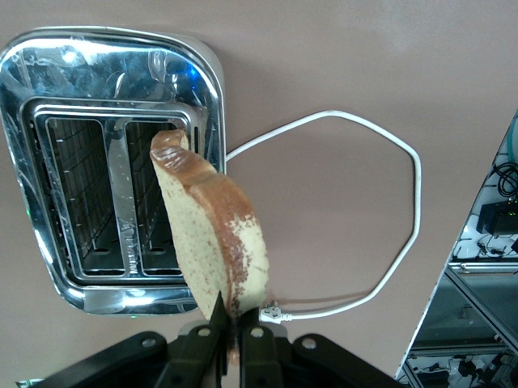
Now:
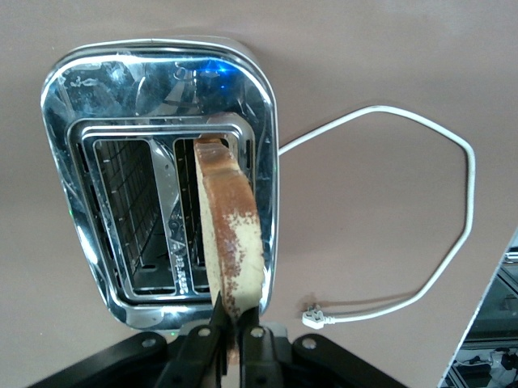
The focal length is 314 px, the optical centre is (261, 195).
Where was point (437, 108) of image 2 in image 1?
[386, 116]
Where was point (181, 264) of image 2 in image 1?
[131, 245]
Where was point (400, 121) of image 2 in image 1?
[353, 126]
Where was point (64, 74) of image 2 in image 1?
[18, 53]
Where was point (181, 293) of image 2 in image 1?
[131, 275]
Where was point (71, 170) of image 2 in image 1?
[23, 146]
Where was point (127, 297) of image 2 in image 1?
[76, 277]
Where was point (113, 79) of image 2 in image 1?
[67, 61]
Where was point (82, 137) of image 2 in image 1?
[35, 114]
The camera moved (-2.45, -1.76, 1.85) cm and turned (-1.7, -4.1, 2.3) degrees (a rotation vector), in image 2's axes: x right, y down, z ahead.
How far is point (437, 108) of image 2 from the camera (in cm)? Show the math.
Match in image 1: (386, 116)
Lens distortion: small
Corrected for the turn = (386, 116) rotated by (1.7, 4.1, -2.3) degrees = (410, 98)
Shift in x = 410 − 437 = -27 px
Pixels from centre = 410 − 261 = 149 px
Depth = (focal length × move right − pixels from centre × move ahead) / shift = (314 × (-2.45) − 149 × 1.85) / (-27) = (-769.3 − 275.65) / (-27) = -1044.95 / (-27) = 38.7 cm
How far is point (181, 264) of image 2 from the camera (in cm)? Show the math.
Match in image 1: (131, 245)
Lens distortion: small
Corrected for the turn = (131, 245) rotated by (1.7, 4.1, -2.3) degrees = (159, 239)
Shift in y = 239 − 264 = -25 px
Pixels from centre = 239 − 195 = 44 px
Depth = (focal length × move down − pixels from centre × move ahead) / shift = (314 × (-1.76) − 44 × 1.85) / (-25) = (-552.64 − 81.4) / (-25) = -634.04 / (-25) = 25.4 cm
